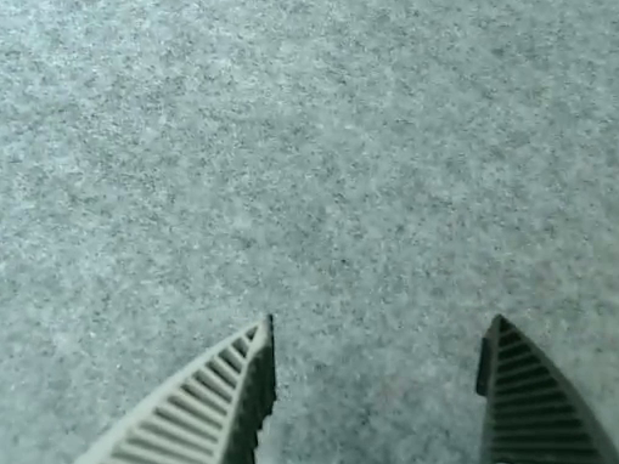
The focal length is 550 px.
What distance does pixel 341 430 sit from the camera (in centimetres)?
14.6

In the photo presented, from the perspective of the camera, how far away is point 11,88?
0.585 feet

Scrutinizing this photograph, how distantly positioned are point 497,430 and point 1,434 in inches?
4.73

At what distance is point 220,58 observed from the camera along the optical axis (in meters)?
0.192

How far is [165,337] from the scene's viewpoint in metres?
0.152

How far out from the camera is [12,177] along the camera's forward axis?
0.545ft

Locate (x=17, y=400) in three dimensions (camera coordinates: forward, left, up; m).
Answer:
(0.143, 0.074, -0.043)

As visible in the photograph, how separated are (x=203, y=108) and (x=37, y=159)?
5.2 centimetres

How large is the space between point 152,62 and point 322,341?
0.359ft

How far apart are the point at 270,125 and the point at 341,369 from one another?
8.2cm

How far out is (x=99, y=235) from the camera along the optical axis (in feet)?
0.529

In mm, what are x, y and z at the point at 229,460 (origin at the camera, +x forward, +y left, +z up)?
(86, 13, -36)

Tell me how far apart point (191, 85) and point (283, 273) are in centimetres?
7.3

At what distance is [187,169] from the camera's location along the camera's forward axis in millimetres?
172

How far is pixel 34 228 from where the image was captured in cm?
16.0

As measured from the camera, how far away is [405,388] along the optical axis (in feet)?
0.498

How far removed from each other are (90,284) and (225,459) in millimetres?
88

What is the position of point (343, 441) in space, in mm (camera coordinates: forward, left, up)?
(145, -9, -56)
